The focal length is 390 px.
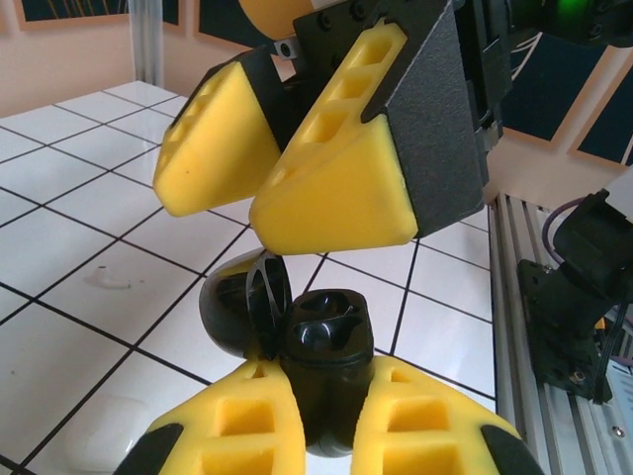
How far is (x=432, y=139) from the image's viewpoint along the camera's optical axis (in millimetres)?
96

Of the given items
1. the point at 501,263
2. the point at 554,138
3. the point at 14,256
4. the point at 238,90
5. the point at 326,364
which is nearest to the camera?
the point at 326,364

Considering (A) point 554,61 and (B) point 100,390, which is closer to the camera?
(B) point 100,390

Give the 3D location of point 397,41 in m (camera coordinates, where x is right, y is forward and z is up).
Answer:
(0.020, 0.096, 0.049)

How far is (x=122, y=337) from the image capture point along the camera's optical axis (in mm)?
318

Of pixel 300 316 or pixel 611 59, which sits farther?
pixel 611 59

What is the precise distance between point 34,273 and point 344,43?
352mm

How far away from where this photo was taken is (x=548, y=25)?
19.3cm

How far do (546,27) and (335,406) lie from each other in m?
0.21

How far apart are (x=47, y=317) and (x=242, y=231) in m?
0.21

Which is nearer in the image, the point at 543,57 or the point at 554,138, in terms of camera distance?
the point at 543,57

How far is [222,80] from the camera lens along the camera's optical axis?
154 millimetres

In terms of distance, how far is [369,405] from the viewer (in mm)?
67

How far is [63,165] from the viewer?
489 millimetres

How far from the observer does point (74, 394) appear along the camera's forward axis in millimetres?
275

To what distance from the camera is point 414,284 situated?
0.45 metres

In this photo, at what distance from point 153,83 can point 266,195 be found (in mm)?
832

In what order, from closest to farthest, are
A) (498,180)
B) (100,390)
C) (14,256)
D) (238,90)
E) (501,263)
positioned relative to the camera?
1. (238,90)
2. (100,390)
3. (14,256)
4. (501,263)
5. (498,180)

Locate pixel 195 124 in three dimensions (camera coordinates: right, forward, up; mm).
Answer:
(-44, 145, 43)

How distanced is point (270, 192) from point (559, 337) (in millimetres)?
432

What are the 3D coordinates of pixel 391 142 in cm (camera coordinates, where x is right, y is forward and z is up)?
(1.7, 8.7, 2.2)

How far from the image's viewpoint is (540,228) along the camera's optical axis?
2.077ft

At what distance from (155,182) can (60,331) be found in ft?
0.80
